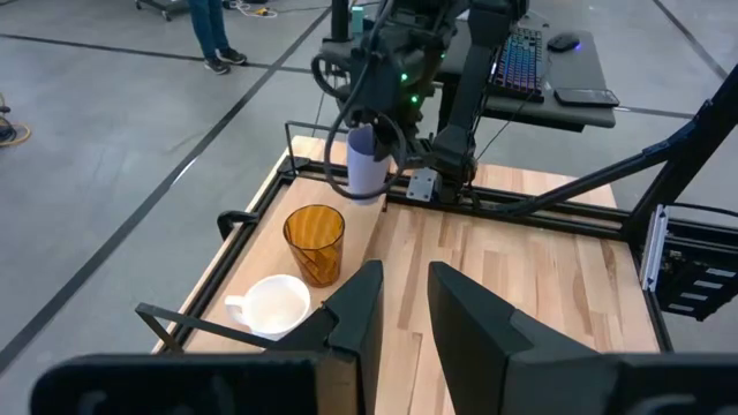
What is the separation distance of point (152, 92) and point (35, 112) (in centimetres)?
75.9

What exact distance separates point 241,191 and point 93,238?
2.386 ft

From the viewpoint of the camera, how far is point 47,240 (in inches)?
70.57

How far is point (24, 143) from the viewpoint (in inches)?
92.09

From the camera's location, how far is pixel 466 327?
7.3 cm

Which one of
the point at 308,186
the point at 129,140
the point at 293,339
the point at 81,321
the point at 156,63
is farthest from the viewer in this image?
the point at 156,63

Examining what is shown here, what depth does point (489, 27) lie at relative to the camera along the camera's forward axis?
1.872ft

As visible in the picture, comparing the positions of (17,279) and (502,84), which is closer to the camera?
(502,84)

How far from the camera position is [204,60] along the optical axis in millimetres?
3181

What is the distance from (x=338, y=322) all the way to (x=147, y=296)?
183.0 cm

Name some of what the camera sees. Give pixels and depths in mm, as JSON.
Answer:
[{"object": "keyboard", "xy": [525, 52], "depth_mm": 1115}]

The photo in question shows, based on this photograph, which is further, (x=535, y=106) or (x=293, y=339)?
(x=535, y=106)

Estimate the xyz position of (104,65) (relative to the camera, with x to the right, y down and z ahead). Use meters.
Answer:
(-2.250, -1.227, 3.101)

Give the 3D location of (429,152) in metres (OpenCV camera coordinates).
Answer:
(0.073, -0.075, 0.479)

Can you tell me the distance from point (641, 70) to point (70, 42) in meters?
5.04

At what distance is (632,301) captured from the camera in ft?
2.08

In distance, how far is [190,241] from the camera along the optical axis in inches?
70.94

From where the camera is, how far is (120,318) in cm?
151.5
